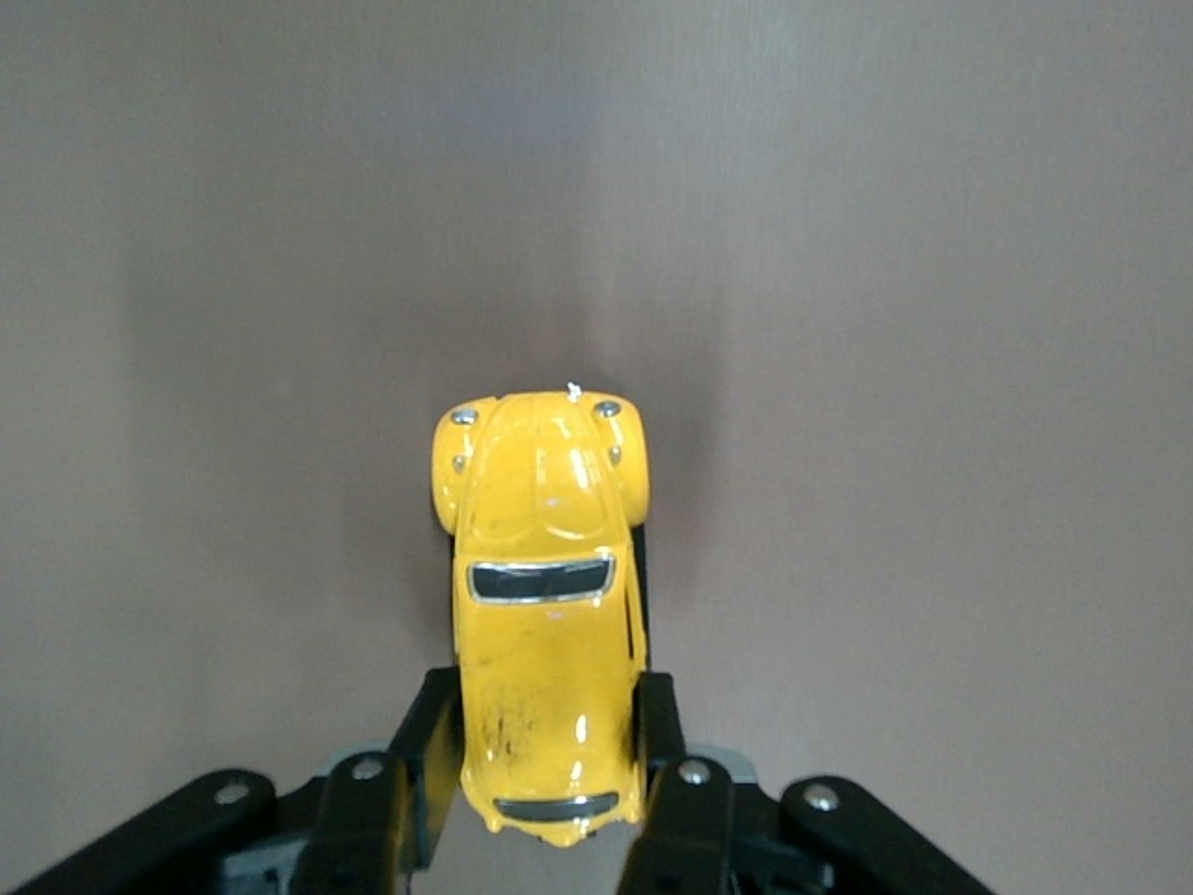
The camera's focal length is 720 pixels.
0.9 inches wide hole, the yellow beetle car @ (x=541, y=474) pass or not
No
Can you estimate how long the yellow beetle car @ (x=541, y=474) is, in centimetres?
Around 8.8 centimetres
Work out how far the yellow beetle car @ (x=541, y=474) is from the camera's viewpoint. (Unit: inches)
Around 5.5 inches
